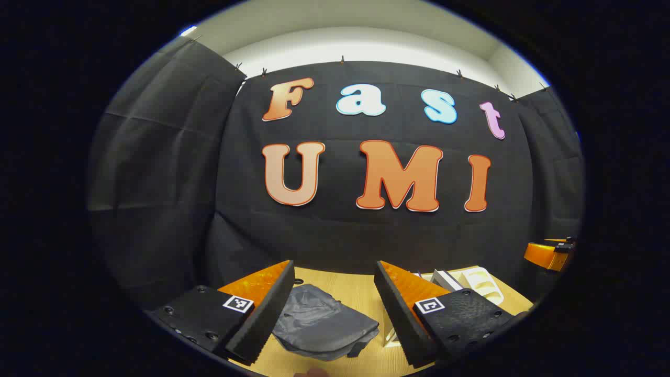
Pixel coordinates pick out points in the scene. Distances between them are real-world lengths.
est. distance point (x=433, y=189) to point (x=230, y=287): 28.8 inches.
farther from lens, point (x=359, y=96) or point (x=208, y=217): Point (x=208, y=217).
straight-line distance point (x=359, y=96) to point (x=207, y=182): 36.0 inches.
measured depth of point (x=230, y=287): 3.2 inches.
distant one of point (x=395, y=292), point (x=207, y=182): Point (x=207, y=182).
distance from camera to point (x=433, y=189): 24.3 inches.
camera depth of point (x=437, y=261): 26.9 inches.
